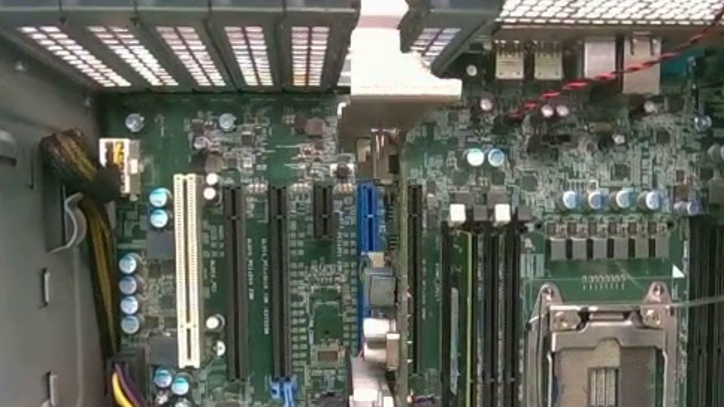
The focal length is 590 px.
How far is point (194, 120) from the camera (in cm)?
26.7
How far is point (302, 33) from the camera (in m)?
0.18
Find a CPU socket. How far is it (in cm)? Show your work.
Location: (600, 361)
Endpoints: (525, 384), (675, 382)
Span in pixels = sqrt((675 - 525)^2 + (384 - 382)^2) = 150 px
Actual span ≈ 7.6 cm
Depth = focal length * actual span / span in pixels = 590 * 7.6 / 150 = 29.9 cm
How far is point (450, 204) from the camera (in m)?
0.26
